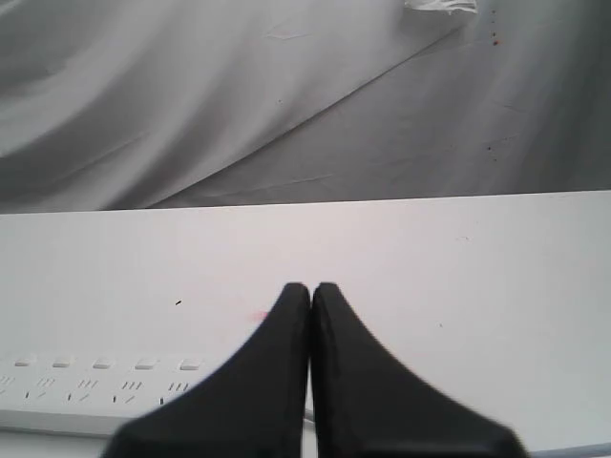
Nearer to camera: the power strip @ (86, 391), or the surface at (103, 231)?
The power strip @ (86, 391)
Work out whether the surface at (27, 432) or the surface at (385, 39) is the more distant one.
The surface at (385, 39)
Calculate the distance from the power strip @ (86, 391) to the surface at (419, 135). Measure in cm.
95.9 centimeters
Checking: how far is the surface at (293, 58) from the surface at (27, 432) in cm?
95.2 centimeters
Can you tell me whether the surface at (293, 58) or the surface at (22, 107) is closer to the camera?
The surface at (293, 58)
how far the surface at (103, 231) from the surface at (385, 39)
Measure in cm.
73.5 centimeters
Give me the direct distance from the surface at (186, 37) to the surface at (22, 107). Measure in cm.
53.7 centimeters
